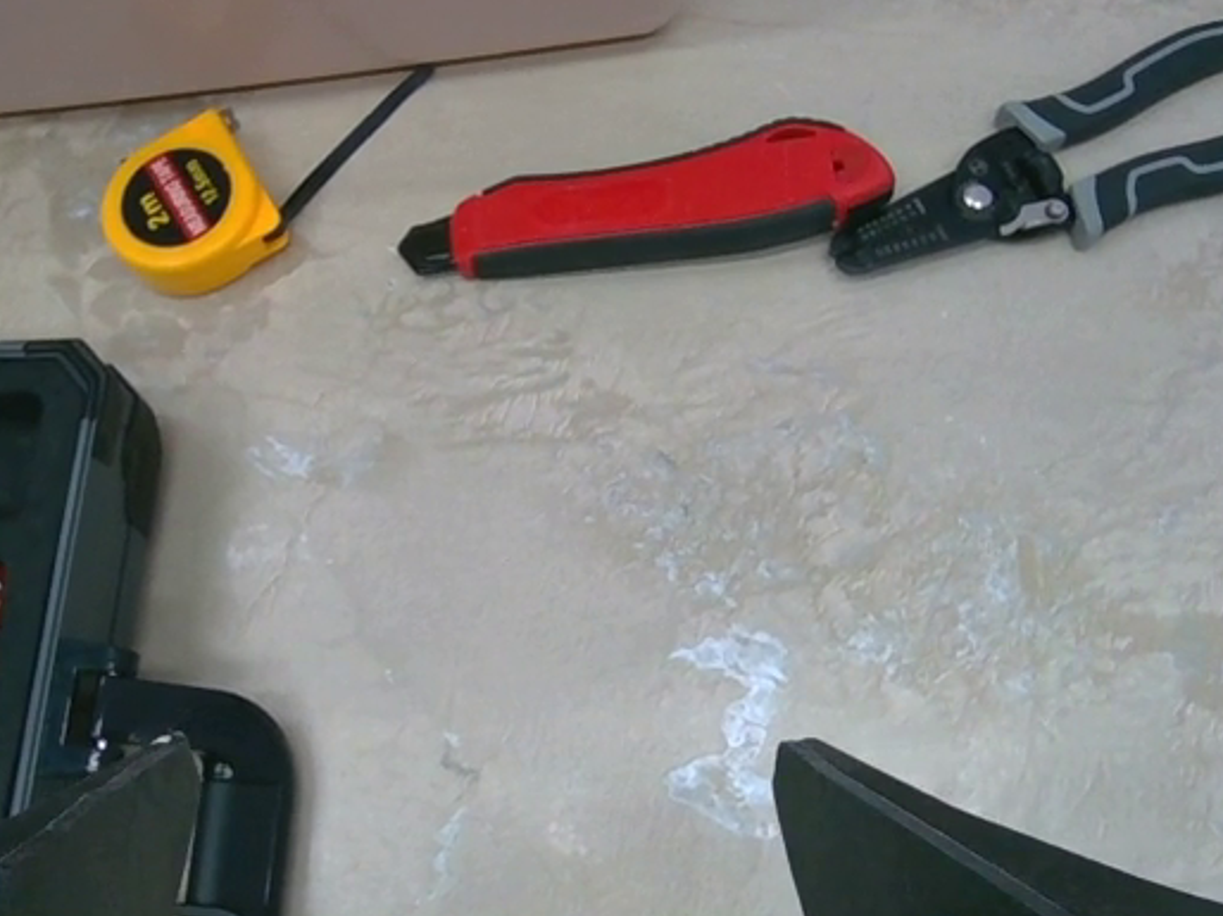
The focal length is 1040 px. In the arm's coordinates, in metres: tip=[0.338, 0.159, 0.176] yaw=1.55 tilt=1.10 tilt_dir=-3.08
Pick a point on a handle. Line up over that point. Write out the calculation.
Handle: pixel (1214, 48)
Going straight down, the gripper lands at: (573, 823)
Gap right in the picture ≈ 0.222 m
Gap up in the picture ≈ 0.242 m
Picture right, in the arm's axes = (cos(yaw), sin(yaw)) = (cos(1.55), sin(1.55)) = (0.021, 1.000)
Picture up, in the arm's axes = (-sin(yaw), cos(yaw)) = (-1.000, 0.021)
Move = gap right × picture right + gap up × picture up = 0.222 × (0.021, 1.000) + 0.242 × (-1.000, 0.021) = (-0.237, 0.227) m
Goal = tip + move = (0.338, 0.159) + (-0.237, 0.227) = (0.101, 0.386) m
Length of the move = √((-0.237)² + 0.227²) = 0.328 m
Lined up before moving (within 0.02 m)? 0.328 ≥ 0.02, so no
